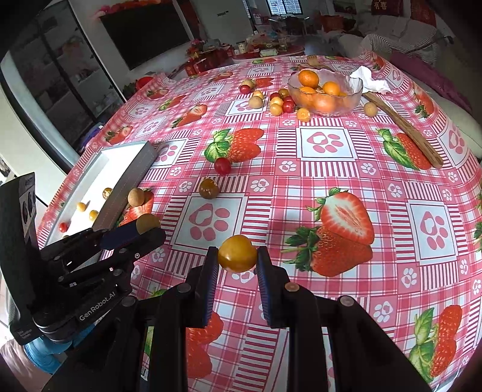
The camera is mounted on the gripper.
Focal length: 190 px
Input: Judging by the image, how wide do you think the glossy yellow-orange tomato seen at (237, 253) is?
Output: 23 millimeters
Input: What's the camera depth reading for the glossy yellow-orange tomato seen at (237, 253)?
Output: 106 millimeters
